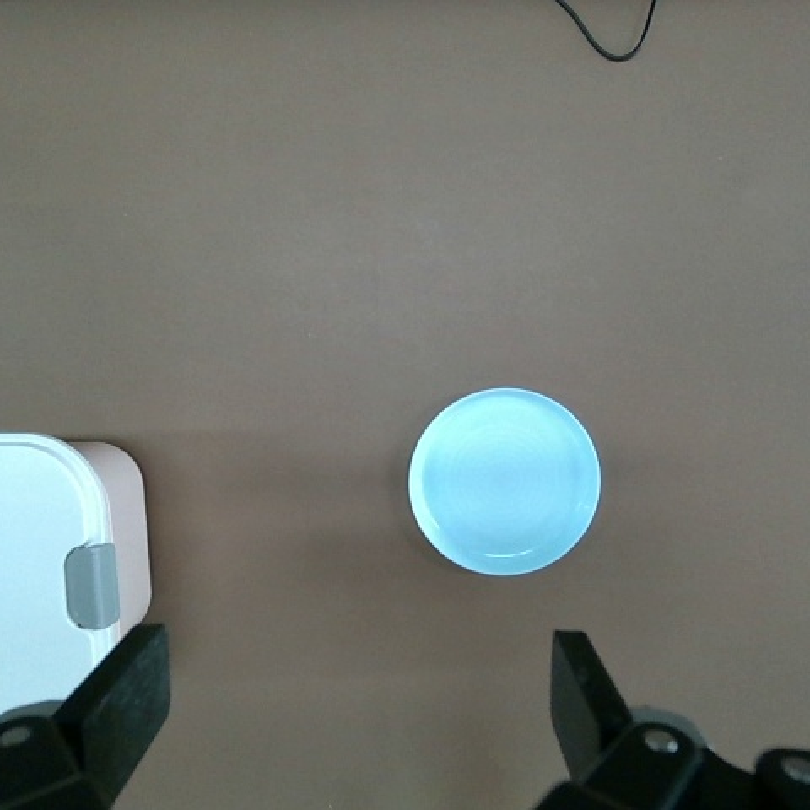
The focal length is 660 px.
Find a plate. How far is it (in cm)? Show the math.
Location: (503, 471)
Edge pixels: (409, 481), (599, 481)
Size in the image = 599 - 409 = 190 px
Actual size ≈ 18.4 cm
Distance = focal length × actual size / size in the image = 660 × 18.4 / 190 = 63.9 cm
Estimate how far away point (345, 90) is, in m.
0.617
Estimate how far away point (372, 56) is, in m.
0.614
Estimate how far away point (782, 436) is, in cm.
64.1
